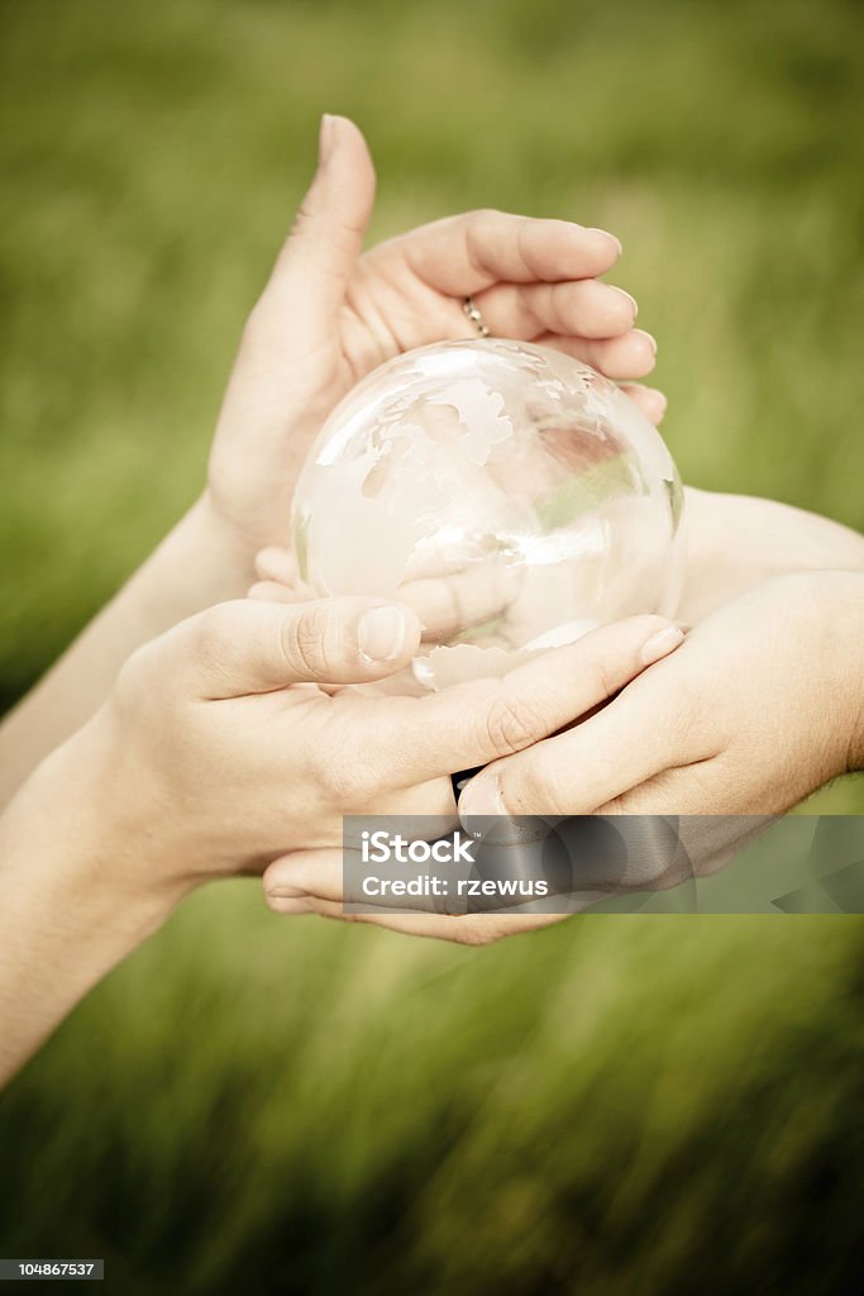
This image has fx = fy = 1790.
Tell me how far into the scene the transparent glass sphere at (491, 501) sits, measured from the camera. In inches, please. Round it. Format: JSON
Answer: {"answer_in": 18}
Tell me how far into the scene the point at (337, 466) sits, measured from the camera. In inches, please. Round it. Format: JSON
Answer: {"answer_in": 18}
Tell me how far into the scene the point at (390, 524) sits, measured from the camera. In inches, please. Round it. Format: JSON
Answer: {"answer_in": 18}
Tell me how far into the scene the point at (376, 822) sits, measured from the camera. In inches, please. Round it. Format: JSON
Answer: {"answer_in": 19}
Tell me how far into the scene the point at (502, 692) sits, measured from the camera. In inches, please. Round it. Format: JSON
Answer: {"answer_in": 18}
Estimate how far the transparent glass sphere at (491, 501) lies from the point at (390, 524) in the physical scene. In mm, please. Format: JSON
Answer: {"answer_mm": 26}
